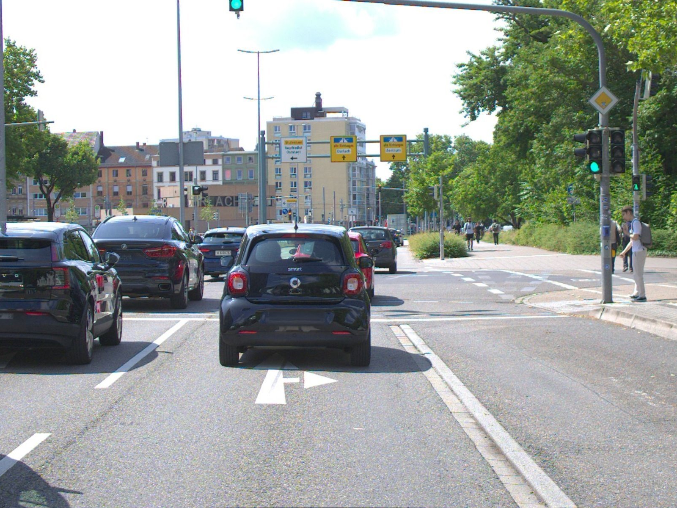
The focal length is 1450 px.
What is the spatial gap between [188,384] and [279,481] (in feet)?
16.9

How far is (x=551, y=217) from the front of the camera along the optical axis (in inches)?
3138

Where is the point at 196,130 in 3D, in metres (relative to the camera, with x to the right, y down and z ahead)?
(-5.58, -4.84, 56.98)

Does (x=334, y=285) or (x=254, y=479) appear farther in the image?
(x=334, y=285)

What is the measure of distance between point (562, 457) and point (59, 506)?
333 centimetres

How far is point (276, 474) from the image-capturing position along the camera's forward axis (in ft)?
28.3

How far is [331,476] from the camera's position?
853 centimetres

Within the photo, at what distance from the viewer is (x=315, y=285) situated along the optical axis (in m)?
15.1

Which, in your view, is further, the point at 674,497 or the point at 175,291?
the point at 175,291

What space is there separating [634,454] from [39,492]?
3770mm

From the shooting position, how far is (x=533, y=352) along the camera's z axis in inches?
647

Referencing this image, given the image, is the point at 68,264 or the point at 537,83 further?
the point at 537,83

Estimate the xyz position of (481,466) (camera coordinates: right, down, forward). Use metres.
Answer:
(0.88, 1.31, 8.99)

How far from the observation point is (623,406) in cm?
1162

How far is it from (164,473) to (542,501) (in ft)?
7.44

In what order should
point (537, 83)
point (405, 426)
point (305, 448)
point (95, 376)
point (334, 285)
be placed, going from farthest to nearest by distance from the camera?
point (537, 83) > point (334, 285) > point (95, 376) > point (405, 426) > point (305, 448)

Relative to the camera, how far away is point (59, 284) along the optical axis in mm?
14673

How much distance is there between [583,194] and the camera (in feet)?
217

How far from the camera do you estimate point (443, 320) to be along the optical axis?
22844 millimetres

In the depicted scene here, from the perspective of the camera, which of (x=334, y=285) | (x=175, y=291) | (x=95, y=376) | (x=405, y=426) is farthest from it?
(x=175, y=291)

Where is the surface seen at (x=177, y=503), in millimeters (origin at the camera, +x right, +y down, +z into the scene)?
(-851, 1305, 7638)

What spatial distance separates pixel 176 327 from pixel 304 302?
19.8ft

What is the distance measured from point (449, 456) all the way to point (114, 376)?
5422mm
